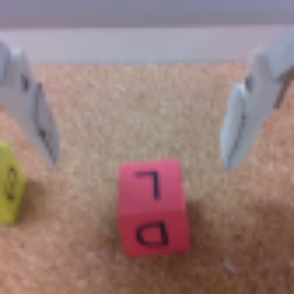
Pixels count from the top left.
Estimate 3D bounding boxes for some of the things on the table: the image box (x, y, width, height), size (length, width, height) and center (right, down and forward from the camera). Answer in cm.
1. red letter block: [119, 158, 70, 98], [3.6, 3.3, 3.5], [0.4, 3.3, 19.6] cm

